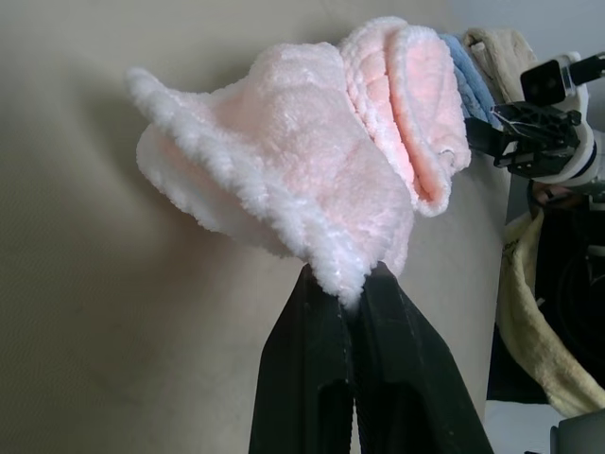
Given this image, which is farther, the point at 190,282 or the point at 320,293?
the point at 190,282

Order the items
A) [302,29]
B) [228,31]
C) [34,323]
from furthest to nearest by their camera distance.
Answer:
1. [302,29]
2. [228,31]
3. [34,323]

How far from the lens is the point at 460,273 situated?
316mm

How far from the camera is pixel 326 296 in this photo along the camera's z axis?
70mm

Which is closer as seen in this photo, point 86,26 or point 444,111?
point 86,26

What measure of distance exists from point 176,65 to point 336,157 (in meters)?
0.10

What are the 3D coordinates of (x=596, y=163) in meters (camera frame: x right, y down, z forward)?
(0.265, -0.059, 0.330)

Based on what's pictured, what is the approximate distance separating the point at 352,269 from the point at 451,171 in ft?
0.47

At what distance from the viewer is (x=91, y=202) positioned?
113 mm

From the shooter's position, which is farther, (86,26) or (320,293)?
(86,26)

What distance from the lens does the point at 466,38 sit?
1.399 ft

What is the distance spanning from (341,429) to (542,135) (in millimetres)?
331

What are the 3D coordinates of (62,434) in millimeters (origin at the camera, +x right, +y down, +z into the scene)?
(-60, 52, 92)

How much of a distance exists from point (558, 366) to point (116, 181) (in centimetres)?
51.2

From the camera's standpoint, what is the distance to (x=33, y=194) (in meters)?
0.10

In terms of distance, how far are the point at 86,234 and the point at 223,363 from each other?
62mm

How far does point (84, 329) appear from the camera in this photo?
103mm

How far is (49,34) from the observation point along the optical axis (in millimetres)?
121

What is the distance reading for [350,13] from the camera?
0.30 m

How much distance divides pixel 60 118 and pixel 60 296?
55mm

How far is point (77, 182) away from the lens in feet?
0.37

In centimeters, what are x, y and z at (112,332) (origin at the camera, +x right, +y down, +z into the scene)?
(-5.5, 3.0, 10.7)

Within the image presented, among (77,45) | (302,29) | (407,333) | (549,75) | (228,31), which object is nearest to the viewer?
(407,333)
